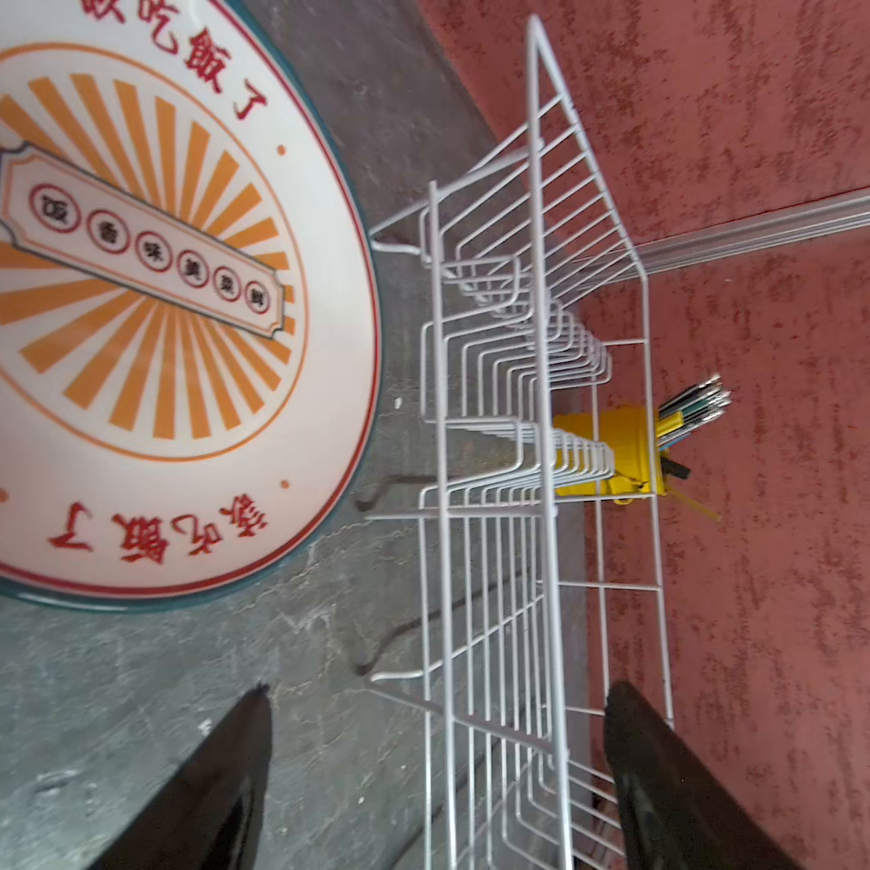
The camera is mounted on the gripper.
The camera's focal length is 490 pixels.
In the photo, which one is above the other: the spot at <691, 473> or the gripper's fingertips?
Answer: The spot at <691, 473>
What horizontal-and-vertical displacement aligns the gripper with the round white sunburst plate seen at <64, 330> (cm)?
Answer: Left: 10.6 centimeters, then up: 4.9 centimeters
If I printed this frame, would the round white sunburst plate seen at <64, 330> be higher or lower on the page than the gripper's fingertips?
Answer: Higher
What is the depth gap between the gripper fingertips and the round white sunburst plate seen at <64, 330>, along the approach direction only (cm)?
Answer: 7.8 centimeters
